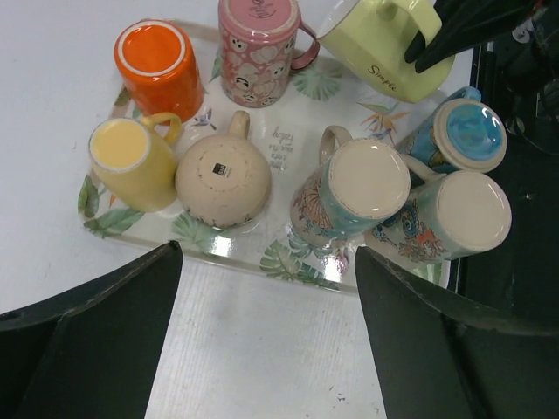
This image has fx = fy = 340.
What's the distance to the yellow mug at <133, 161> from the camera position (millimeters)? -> 312 mm
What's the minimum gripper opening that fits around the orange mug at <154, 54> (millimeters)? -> 79 mm
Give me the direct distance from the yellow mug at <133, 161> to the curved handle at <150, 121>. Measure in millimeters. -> 50 mm
